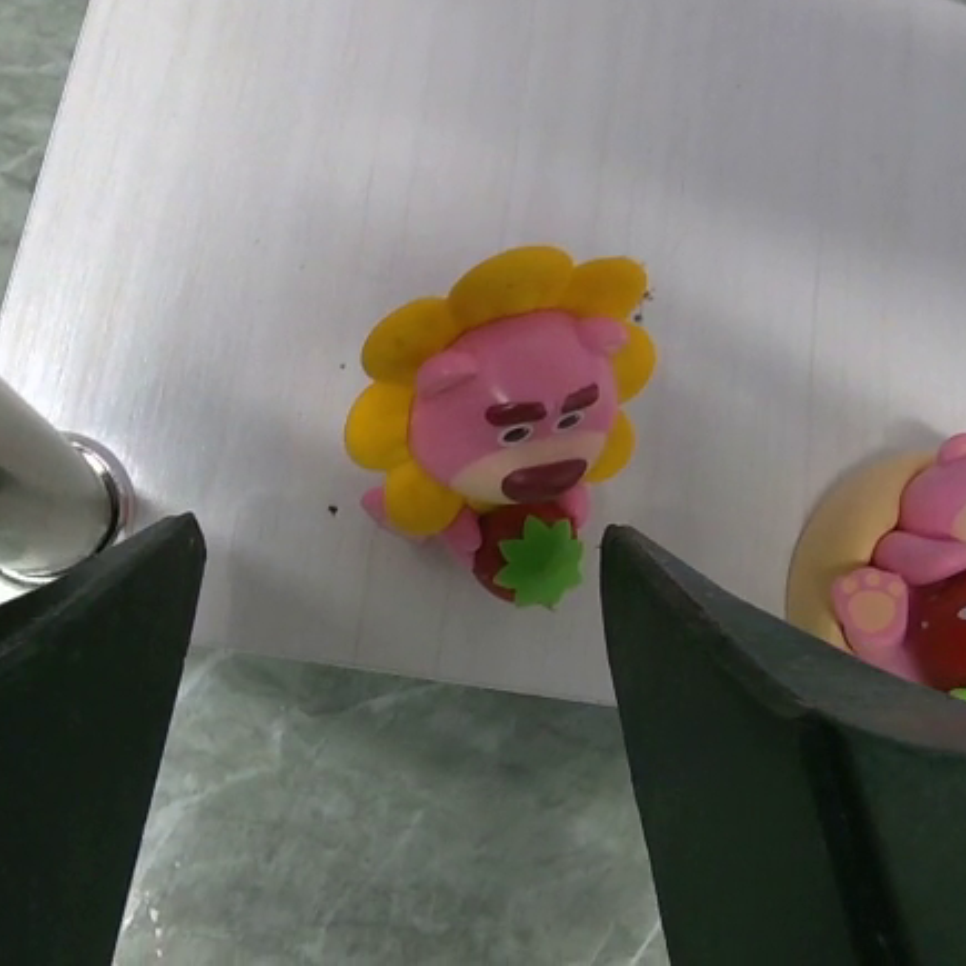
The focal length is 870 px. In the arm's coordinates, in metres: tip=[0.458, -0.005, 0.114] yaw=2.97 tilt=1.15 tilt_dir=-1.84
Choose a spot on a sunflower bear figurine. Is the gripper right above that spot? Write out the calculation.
Sunflower bear figurine: at (487, 416)
Where the gripper would land: (372, 561)
Offset right in the image: about 0.010 m
Offset up in the image: about 0.017 m
Image right, in the arm's axes = (cos(yaw), sin(yaw)) = (cos(2.97), sin(2.97)) = (-0.985, 0.171)
Image up, in the arm's axes = (-sin(yaw), cos(yaw)) = (-0.171, -0.985)
Move = offset right * image right + offset up * image up = 0.010 * (-0.985, 0.171) + 0.017 * (-0.171, -0.985) = (-0.013, -0.015) m
Goal = tip + move = (0.458, -0.005) + (-0.013, -0.015) = (0.445, -0.020) m
Length of the move = sqrt((-0.013)^2 + (-0.015)^2) = 0.01985 m
Lined up (within 0.02 m)? 0.01985 < 0.02, so yes
